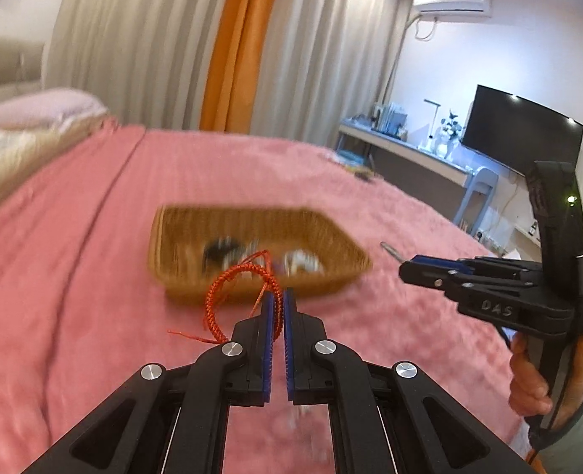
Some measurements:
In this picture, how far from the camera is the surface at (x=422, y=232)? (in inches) 26.5 in
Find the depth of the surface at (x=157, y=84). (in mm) 1469 mm
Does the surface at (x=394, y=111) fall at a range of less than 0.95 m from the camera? No
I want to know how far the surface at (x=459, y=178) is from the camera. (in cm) 127.1 cm
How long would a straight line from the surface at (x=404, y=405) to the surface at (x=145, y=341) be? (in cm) 25.1 cm
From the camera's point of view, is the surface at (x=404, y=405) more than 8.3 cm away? No
